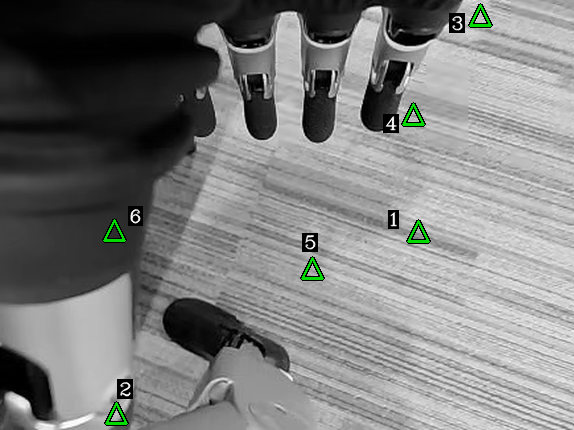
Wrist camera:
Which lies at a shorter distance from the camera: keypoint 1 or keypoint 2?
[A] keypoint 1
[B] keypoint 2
[B]
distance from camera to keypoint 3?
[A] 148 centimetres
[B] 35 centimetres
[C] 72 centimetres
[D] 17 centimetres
[C]
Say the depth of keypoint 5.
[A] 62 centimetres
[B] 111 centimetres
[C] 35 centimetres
[A]
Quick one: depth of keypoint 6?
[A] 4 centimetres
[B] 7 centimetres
[B]
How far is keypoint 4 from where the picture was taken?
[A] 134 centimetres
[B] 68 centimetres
[B]
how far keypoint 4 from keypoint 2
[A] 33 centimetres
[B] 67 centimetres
[B]
